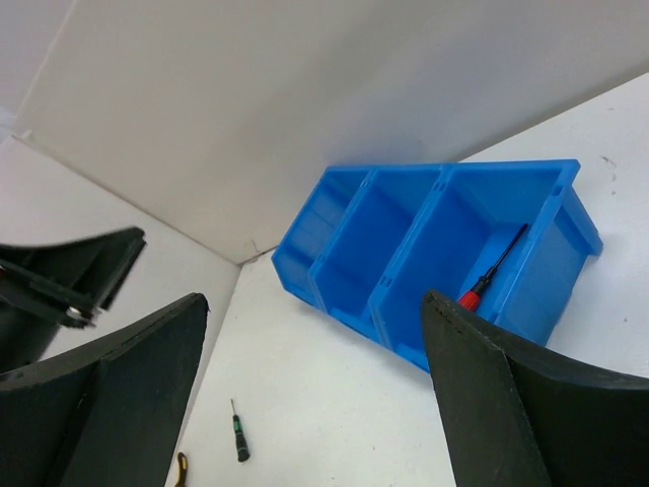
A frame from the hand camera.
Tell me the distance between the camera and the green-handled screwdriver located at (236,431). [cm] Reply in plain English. The green-handled screwdriver located at (236,431) is at a depth of 68.6 centimeters.
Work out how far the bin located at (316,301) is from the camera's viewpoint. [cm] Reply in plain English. The range from the camera to the bin located at (316,301) is 64.9 centimeters.
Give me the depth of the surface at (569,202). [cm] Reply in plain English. The surface at (569,202) sits 36.2 centimeters from the camera.
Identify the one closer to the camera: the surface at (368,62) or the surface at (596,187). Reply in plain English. Between the surface at (596,187) and the surface at (368,62), the nearer to the camera turns out to be the surface at (596,187).
